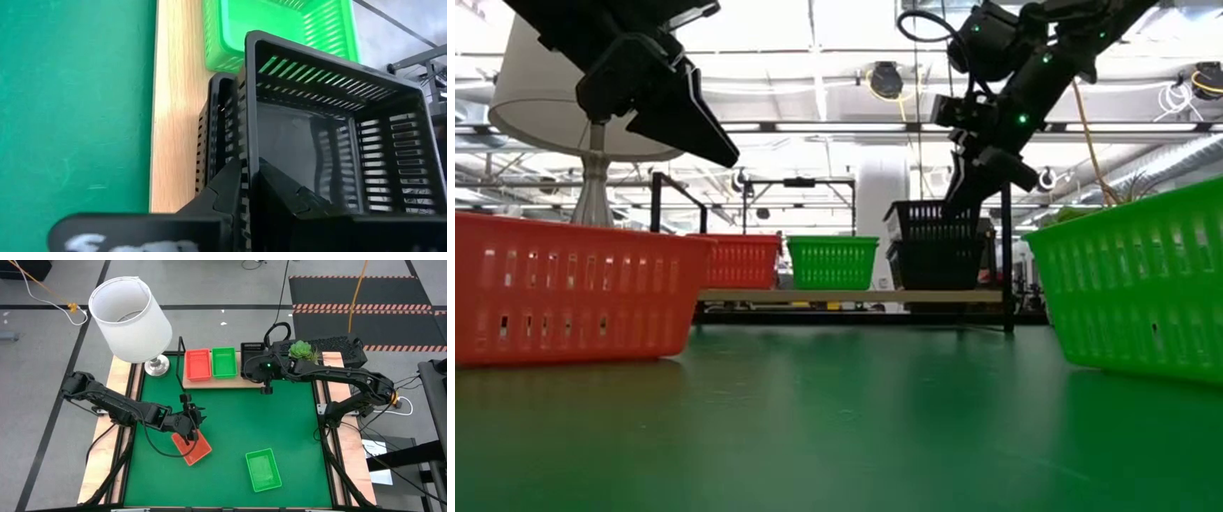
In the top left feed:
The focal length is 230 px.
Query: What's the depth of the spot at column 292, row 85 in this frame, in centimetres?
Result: 15.5 centimetres.
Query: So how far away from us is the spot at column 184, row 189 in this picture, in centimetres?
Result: 17.6 centimetres.
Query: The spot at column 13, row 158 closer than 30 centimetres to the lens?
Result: Yes.
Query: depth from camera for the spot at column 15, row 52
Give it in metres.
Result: 0.176 metres.
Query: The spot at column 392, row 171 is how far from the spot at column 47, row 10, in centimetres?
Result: 31.6 centimetres.
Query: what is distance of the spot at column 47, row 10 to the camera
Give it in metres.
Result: 0.190 metres.
